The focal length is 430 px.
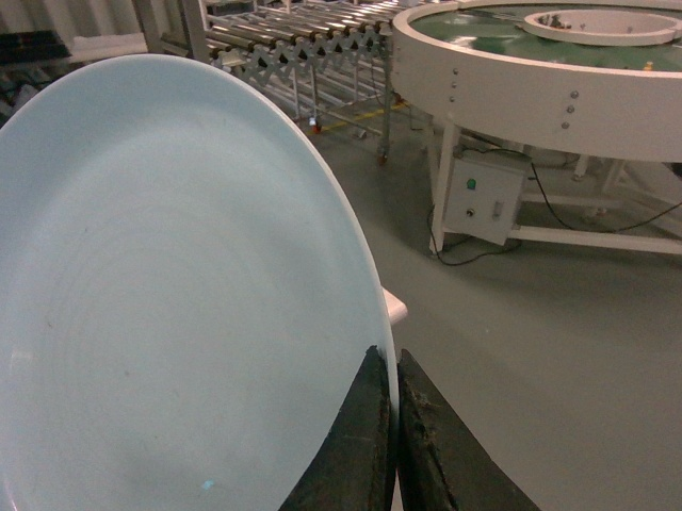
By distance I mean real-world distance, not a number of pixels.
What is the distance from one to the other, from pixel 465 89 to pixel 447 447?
1.489 meters

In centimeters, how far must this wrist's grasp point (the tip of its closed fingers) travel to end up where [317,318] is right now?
2.0

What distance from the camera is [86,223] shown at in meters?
0.146

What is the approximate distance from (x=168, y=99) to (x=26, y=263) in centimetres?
8.3

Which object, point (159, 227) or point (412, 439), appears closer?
point (412, 439)

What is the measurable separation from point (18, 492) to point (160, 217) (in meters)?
0.100

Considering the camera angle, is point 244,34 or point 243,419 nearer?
point 243,419

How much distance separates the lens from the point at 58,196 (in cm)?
15.0

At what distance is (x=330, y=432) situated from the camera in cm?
7.2

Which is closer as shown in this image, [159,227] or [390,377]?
[390,377]

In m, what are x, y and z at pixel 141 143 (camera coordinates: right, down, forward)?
(-0.067, -0.039, 0.137)

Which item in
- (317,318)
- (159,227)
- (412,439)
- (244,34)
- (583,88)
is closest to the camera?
(412,439)

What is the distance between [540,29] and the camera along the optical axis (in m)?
1.689

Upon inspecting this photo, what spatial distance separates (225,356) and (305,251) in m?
0.042

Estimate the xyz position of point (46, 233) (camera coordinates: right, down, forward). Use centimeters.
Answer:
(-10.7, -1.1, 15.1)

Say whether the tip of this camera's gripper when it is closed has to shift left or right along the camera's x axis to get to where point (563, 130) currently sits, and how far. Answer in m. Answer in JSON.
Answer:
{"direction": "right", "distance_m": 0.631}

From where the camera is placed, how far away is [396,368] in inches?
3.40

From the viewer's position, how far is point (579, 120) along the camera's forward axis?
1.236m

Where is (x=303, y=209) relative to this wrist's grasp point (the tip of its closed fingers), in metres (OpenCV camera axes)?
(-0.020, -0.036, 0.005)

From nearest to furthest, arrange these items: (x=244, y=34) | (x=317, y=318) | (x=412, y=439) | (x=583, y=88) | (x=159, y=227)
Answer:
(x=412, y=439) < (x=317, y=318) < (x=159, y=227) < (x=583, y=88) < (x=244, y=34)

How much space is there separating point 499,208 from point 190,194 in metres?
1.583

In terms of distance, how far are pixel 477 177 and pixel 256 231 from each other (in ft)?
5.054

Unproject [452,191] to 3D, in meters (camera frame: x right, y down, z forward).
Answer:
(0.395, -0.277, 1.621)

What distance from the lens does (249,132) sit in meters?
0.114

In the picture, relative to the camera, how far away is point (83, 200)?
0.483ft

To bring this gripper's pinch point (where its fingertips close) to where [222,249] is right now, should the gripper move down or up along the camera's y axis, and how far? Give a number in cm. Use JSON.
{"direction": "up", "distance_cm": 2.7}

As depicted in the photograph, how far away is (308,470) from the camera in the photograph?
0.211 ft
